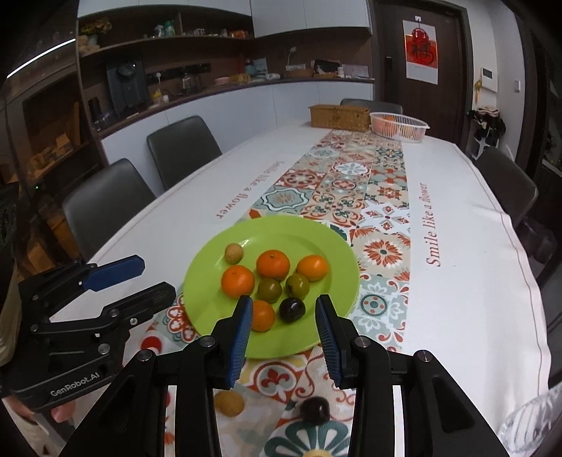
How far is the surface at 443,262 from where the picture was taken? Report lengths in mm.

259 mm

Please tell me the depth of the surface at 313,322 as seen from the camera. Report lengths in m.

0.211 m

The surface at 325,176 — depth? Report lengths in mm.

478 mm

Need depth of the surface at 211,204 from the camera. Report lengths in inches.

17.4 in

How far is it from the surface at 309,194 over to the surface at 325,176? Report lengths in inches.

3.4 in

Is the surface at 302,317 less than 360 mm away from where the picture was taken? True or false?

True

